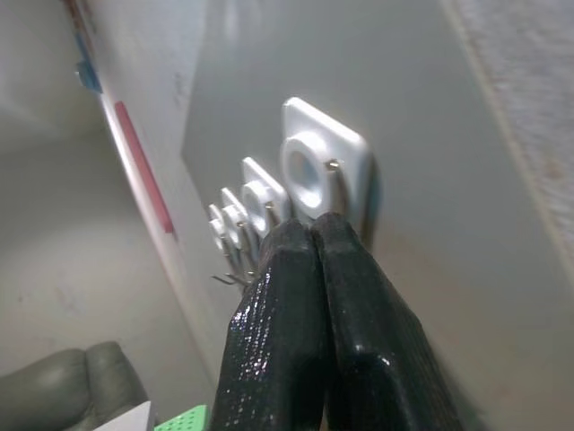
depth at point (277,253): 7.3 cm.
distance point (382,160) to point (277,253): 4.6 cm.
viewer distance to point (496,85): 6.6 cm.
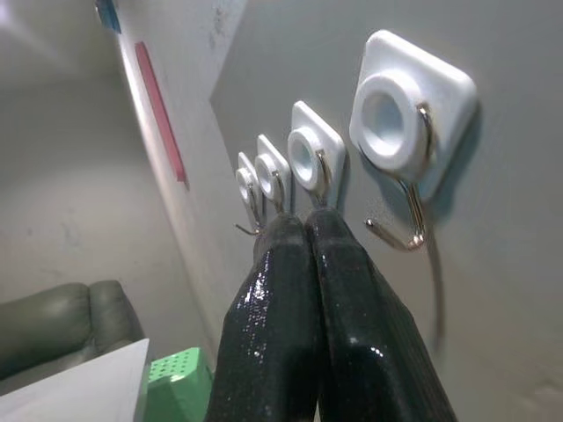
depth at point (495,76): 8.7 cm.
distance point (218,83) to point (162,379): 89.9 cm.
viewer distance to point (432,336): 14.1 cm.
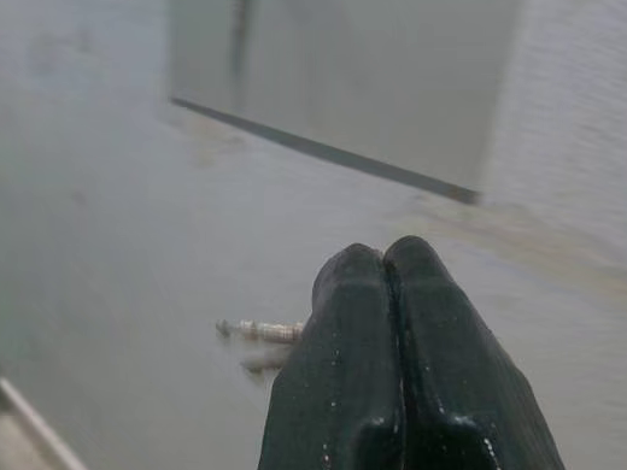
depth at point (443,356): 6.2 cm.
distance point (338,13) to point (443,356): 28.3 cm.
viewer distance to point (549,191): 25.0 cm.
